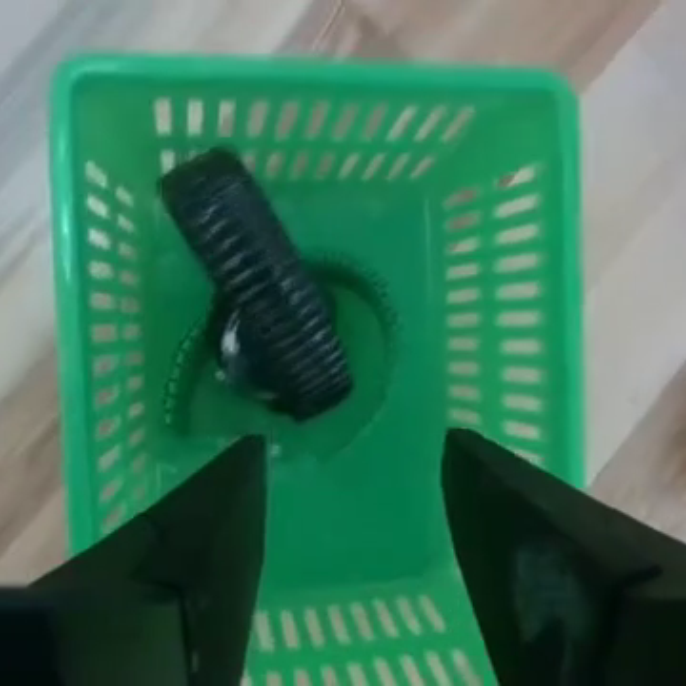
Along where the gripper points, the separation between its tips and the green basket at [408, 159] is 7.9cm.
The TCP must translate sideways to align with the green basket, by 1.8cm to the right.
To line the gripper up with the green basket in its own frame, it must move 4.7cm up.
